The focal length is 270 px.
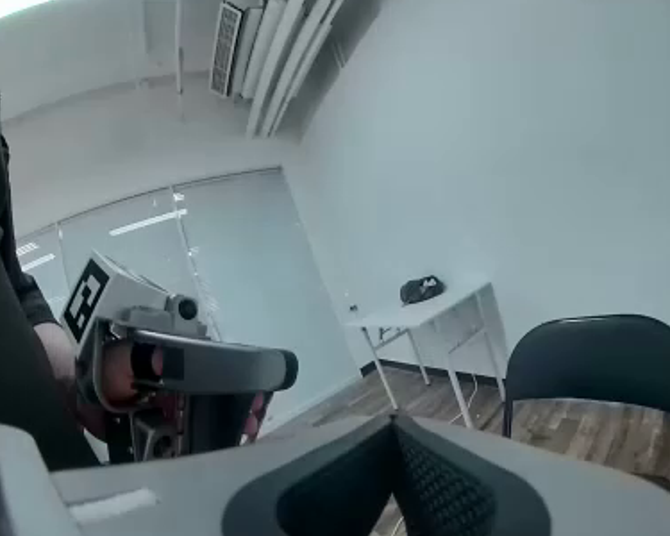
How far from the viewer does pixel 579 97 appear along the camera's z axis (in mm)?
715

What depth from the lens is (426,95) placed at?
4.593ft

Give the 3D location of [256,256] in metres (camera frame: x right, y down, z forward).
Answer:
(-0.763, -0.114, 2.661)

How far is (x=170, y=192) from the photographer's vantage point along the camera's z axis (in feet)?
7.99

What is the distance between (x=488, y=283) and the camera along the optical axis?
1389 mm

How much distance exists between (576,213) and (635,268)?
358 mm

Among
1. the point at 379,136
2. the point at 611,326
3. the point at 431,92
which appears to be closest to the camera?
the point at 611,326

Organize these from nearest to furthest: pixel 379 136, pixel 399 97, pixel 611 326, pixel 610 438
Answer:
pixel 611 326 → pixel 610 438 → pixel 399 97 → pixel 379 136

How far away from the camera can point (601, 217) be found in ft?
2.55

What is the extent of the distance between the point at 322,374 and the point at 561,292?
2.33 metres

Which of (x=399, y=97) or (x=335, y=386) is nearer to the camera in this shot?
(x=399, y=97)

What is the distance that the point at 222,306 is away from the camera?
2.49 metres

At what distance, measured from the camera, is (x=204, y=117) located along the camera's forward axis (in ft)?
8.51

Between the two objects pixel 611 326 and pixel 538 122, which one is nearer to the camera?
pixel 611 326

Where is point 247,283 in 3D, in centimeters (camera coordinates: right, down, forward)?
(-83.4, 13.9, 259.8)

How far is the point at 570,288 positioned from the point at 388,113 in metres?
1.58

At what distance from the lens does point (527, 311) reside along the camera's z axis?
1.21 meters

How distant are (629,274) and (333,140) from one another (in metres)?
2.39

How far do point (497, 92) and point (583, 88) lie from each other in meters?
0.41

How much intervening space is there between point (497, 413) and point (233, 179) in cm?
297.3

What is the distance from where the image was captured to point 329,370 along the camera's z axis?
2.75 meters

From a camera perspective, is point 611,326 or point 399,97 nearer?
point 611,326

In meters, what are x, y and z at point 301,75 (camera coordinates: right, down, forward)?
(-0.344, -1.591, 2.049)
